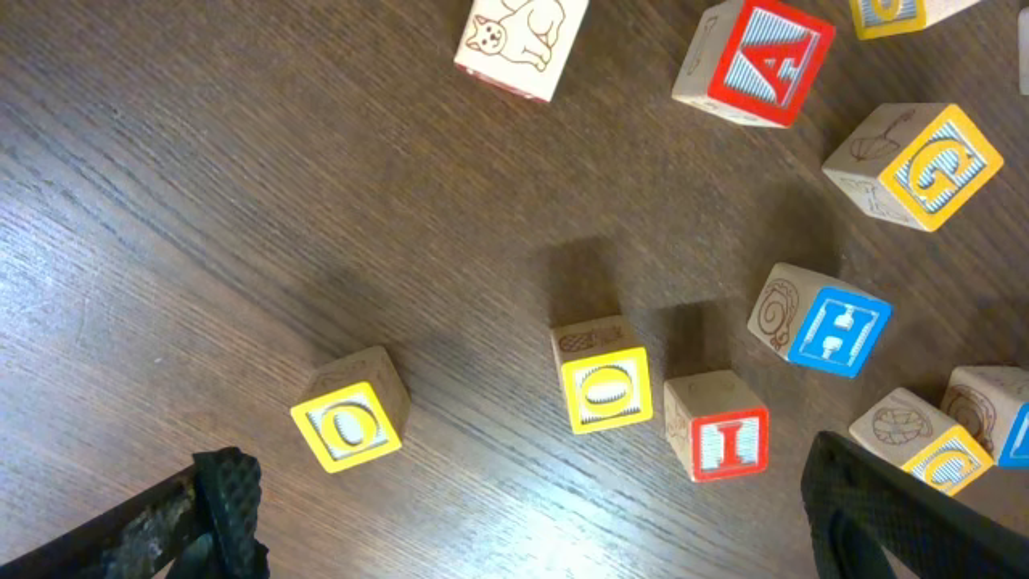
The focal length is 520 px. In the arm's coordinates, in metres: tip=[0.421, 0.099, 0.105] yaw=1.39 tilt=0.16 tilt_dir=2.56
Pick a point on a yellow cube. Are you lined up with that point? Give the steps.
Yellow cube: at (598, 351)
Going straight down, the gripper lands at: (493, 287)
Error right in the image ≈ 0.036 m
Error up in the image ≈ -0.014 m
Image right, in the arm's axes = (cos(yaw), sin(yaw)) = (cos(1.39), sin(1.39)) = (0.180, 0.984)
Image up, in the arm's axes = (-sin(yaw), cos(yaw)) = (-0.984, 0.180)
Move = error right × image right + error up × image up = 0.036 × (0.180, 0.984) + (-0.014) × (-0.984, 0.180) = (0.020, 0.033) m
Goal = tip + move = (0.421, 0.099) + (0.020, 0.033) = (0.441, 0.132) m
Length of the move = √(0.020² + 0.033²) = 0.039 m
Lined up (within 0.02 m)? 0.039 ≥ 0.02, so no
